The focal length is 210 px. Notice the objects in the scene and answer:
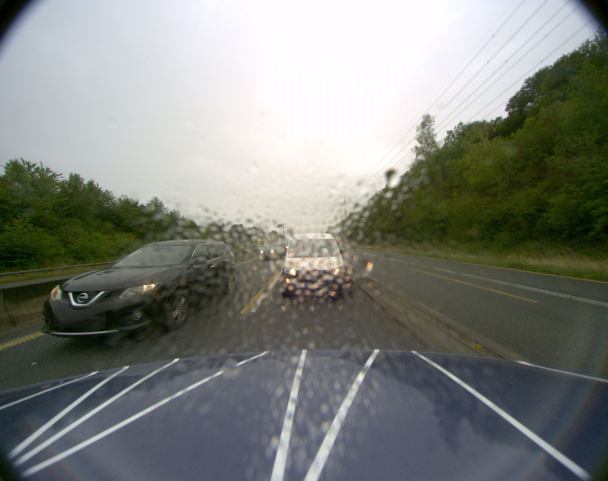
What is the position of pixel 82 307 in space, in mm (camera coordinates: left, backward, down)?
(3189, -3052, 927)

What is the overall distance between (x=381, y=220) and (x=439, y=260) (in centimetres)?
2442

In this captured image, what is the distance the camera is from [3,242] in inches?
786

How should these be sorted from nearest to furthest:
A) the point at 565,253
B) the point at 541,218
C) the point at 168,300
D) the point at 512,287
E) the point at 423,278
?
the point at 168,300, the point at 512,287, the point at 423,278, the point at 565,253, the point at 541,218

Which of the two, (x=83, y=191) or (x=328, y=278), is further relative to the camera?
(x=83, y=191)

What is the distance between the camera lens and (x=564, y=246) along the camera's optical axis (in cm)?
1071

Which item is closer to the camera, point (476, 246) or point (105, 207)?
point (476, 246)

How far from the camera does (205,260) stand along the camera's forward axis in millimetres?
5324

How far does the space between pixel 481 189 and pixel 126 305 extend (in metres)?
24.2

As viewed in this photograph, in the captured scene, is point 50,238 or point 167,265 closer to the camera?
point 167,265

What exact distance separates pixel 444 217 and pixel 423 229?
10.2 feet

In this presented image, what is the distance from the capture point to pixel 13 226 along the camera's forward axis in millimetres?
23681

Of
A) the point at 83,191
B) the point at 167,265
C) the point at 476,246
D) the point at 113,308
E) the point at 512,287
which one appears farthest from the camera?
the point at 83,191

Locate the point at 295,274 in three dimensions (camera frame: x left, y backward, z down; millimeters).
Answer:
(224, -5174, 768)

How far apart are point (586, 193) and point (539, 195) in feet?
12.1

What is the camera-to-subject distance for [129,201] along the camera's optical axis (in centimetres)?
4127

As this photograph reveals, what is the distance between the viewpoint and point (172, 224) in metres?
51.4

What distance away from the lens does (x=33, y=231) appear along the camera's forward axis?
22.3 meters

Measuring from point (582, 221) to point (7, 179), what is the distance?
48978 mm

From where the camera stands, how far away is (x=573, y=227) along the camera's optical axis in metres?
10.8

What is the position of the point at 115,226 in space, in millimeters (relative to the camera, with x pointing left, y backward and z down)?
(32207, -36261, -2704)

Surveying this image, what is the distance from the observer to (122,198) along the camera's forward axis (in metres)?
44.1

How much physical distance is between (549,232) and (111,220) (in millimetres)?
56013
